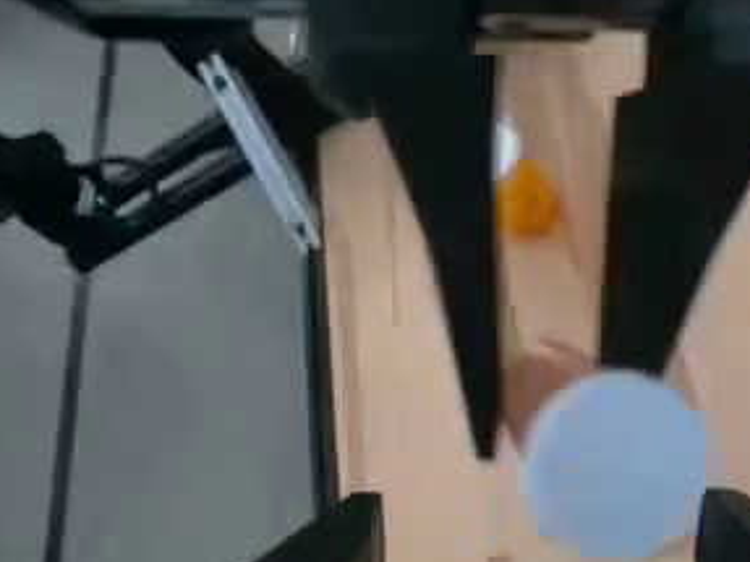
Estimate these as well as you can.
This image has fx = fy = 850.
**What's the range from the camera to the white cap at 620,440? Use m. No need to be exact.**
About 0.12 metres

**Check whether the white cap at 620,440 measures more than 0.038 metres from side to side. Answer yes or no.**
No

